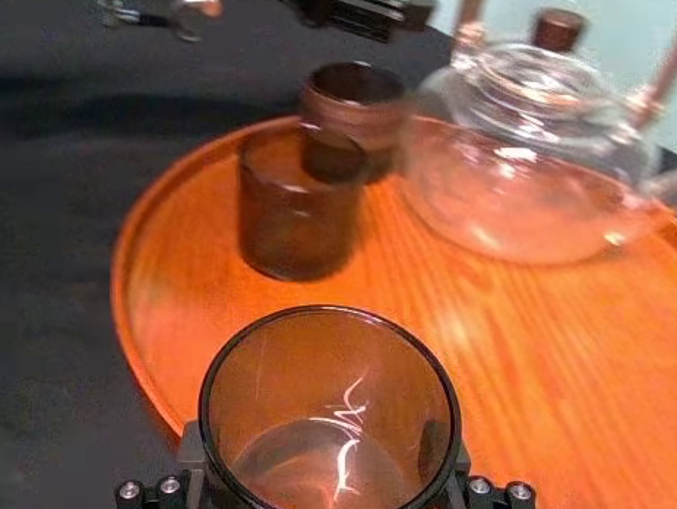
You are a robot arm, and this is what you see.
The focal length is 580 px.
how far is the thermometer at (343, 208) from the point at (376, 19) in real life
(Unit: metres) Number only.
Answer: Not in frame
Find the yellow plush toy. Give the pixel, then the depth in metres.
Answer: Not visible
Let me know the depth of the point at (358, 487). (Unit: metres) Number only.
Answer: 0.185
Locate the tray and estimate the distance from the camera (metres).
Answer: (589, 391), 0.273 m
